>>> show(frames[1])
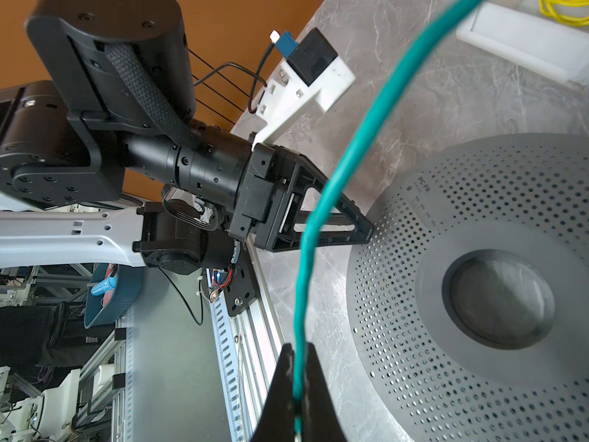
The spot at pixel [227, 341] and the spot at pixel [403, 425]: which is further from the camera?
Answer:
the spot at pixel [227, 341]
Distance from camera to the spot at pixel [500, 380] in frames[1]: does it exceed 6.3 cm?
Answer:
yes
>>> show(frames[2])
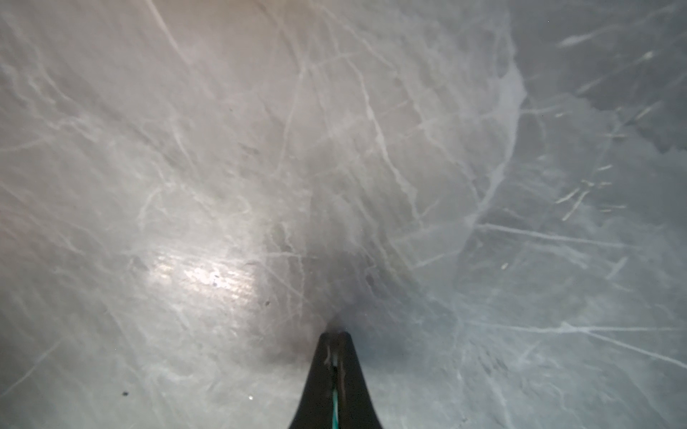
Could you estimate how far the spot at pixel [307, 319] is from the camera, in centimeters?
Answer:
9.5 cm
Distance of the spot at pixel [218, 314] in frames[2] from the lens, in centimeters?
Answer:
9.2 cm
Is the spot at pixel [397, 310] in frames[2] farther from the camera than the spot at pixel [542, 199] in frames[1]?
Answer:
no
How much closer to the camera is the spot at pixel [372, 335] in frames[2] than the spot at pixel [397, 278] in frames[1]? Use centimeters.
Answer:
9.0 cm
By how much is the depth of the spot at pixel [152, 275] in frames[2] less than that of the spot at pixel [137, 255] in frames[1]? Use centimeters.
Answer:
22.6 cm
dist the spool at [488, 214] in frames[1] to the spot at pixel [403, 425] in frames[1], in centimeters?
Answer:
14.2 cm
